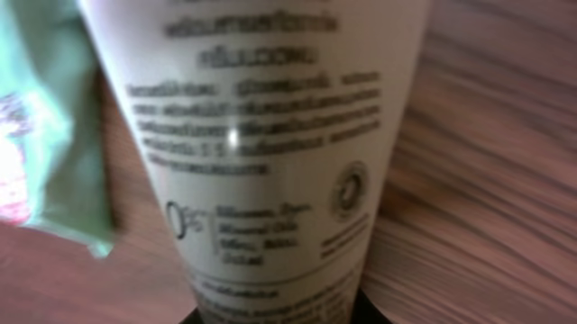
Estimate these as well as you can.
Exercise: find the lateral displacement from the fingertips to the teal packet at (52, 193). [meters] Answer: Something like 0.071 meters to the left.
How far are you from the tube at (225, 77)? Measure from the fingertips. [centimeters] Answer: Distance is 6.8 centimeters.
